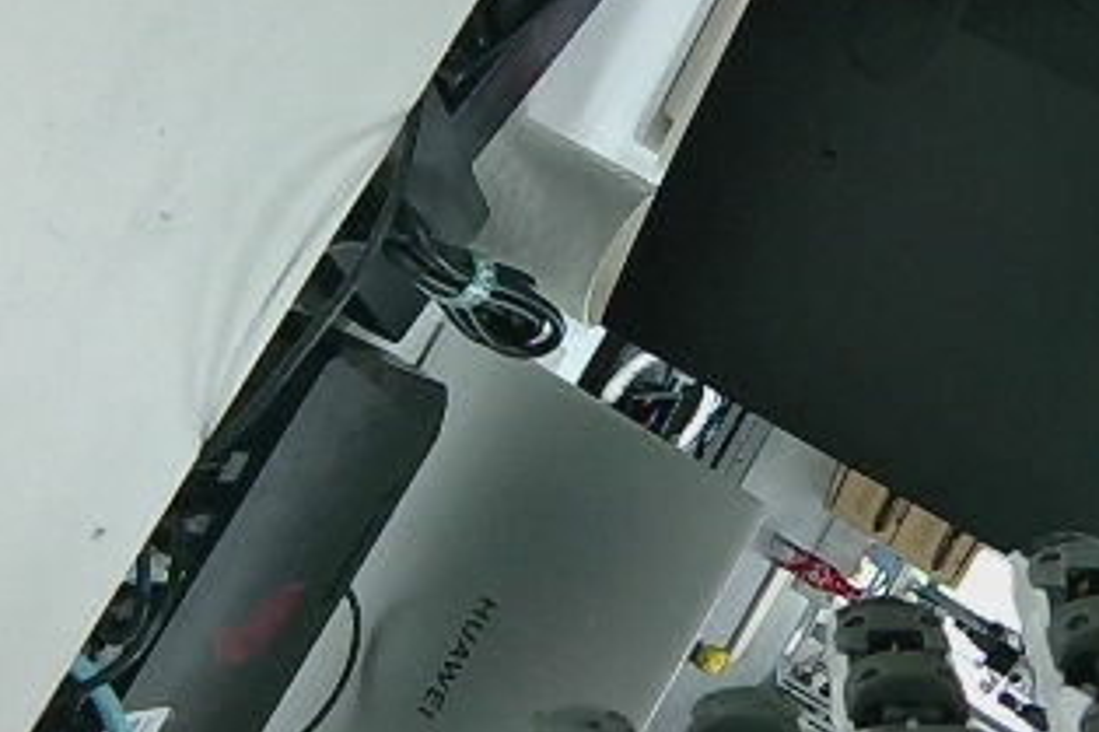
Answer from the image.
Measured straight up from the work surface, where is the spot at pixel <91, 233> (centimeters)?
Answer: ~0.0 cm
